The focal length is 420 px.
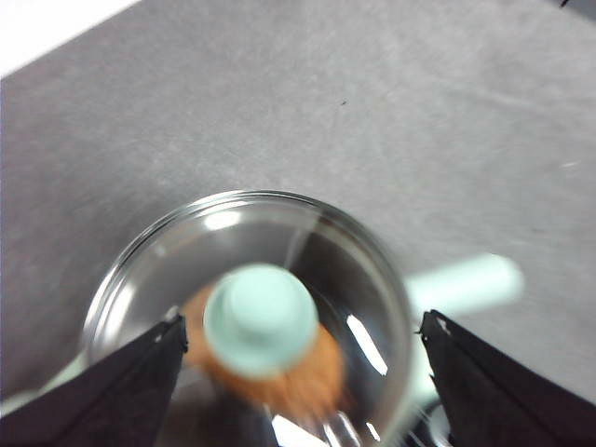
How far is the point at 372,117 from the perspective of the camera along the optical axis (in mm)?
473

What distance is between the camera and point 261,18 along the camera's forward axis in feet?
1.745

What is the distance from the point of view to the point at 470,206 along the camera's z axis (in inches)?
17.00

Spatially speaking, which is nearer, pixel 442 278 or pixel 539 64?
pixel 442 278

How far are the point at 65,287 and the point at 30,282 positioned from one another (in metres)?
0.029

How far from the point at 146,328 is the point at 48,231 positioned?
0.685ft

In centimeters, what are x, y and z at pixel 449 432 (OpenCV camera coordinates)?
(8.9, 12.8, 26.1)

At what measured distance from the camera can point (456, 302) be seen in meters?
0.256

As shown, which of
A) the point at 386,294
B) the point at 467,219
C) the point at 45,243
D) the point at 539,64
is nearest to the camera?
the point at 386,294

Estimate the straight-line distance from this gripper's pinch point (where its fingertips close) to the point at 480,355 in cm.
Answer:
4.8

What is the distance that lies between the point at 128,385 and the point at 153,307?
0.145 m

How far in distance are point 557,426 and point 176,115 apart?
438 mm

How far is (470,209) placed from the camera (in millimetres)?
429

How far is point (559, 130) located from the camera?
0.495 meters

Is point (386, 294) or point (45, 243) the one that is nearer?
point (386, 294)

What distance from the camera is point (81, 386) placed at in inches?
3.31

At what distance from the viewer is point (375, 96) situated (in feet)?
1.607

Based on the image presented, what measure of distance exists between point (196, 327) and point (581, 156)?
46.9 centimetres

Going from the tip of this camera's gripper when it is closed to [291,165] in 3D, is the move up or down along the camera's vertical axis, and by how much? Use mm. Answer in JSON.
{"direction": "up", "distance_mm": 90}

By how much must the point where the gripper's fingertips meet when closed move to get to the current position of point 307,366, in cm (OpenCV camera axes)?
(0.0, 4.0, 8.3)

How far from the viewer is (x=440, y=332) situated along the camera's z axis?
10.6cm

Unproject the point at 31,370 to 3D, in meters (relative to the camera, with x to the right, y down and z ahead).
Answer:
(-0.204, 0.109, 0.317)

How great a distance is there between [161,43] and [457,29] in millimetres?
379

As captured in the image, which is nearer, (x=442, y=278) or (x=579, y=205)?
(x=442, y=278)

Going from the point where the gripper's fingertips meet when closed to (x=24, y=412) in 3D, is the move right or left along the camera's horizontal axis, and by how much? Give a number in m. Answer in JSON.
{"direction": "left", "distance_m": 0.051}

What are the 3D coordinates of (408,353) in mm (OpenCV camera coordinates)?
(52, 65, 212)

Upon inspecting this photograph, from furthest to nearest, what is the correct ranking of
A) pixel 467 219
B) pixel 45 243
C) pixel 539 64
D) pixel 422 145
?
pixel 539 64
pixel 422 145
pixel 467 219
pixel 45 243
